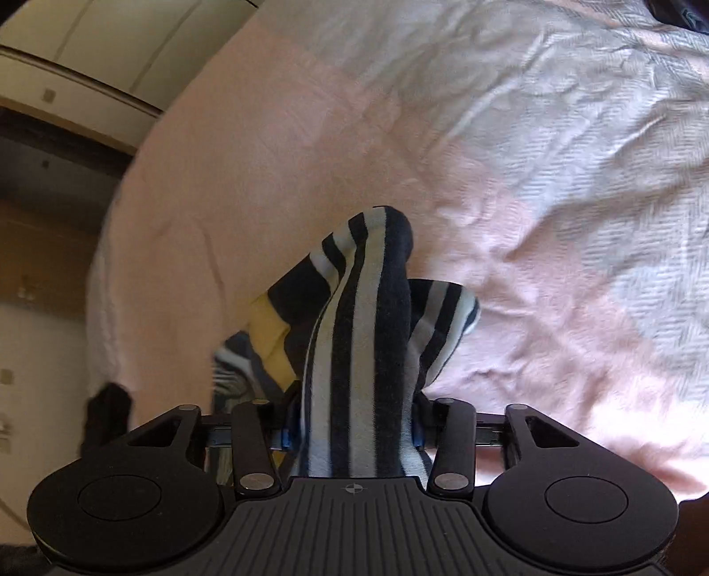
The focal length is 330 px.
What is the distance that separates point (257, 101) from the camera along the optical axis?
18.58 inches

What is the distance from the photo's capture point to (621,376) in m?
0.145

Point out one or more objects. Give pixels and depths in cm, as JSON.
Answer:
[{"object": "pink bedspread", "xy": [532, 155], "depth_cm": 19.7}]

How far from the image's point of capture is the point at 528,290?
19.8cm

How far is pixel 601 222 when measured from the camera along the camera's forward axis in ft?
0.534

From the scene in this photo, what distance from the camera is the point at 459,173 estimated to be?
0.237 metres

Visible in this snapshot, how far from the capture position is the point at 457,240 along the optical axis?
0.233 meters

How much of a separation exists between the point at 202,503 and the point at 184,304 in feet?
1.572

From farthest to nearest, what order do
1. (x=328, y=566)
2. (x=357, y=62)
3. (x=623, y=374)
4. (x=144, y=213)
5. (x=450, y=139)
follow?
1. (x=144, y=213)
2. (x=357, y=62)
3. (x=450, y=139)
4. (x=623, y=374)
5. (x=328, y=566)

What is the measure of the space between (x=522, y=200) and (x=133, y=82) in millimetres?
2242

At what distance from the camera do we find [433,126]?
0.256 meters

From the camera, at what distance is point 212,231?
0.445 metres

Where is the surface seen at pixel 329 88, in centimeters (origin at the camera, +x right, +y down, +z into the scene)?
(-4.1, -28.8, 36.1)

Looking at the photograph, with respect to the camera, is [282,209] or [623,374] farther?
[282,209]

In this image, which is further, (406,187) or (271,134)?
(271,134)

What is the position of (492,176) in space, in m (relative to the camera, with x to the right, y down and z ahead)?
(0.099, -0.100, 0.220)

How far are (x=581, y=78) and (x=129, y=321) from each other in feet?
2.839

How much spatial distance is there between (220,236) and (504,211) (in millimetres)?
369
